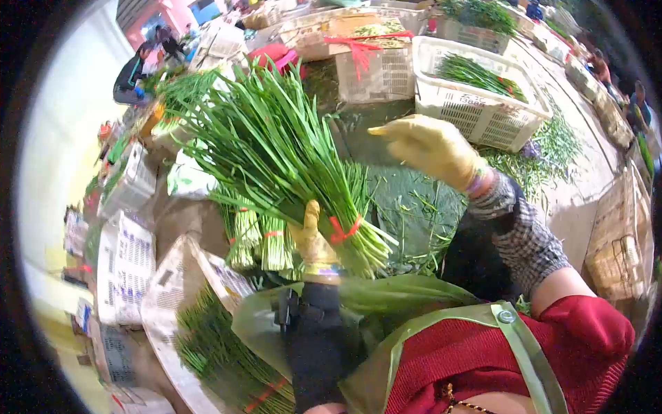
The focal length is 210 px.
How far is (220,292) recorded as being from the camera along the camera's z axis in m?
0.460

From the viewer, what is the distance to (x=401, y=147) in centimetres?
25.5

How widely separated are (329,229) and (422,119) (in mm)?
238

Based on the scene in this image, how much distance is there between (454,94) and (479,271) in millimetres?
660

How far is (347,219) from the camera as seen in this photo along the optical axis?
0.379 metres

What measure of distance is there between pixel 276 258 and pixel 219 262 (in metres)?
0.206

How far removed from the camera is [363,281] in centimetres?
53.1

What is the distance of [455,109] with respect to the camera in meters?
0.688

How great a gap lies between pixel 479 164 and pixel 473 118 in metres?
0.704

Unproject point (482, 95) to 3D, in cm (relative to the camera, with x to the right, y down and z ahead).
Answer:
(56.7, -42.8, 57.5)

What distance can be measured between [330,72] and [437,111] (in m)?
0.892

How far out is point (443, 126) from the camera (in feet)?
0.729

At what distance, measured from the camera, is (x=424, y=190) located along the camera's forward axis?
2.714 feet

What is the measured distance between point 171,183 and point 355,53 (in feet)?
3.489

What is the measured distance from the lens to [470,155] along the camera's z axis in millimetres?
220

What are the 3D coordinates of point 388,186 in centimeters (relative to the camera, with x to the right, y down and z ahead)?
(24.1, -8.4, 86.5)

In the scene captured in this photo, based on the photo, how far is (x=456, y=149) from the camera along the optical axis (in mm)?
215

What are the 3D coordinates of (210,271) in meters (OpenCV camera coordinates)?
(-0.330, 0.175, 0.496)
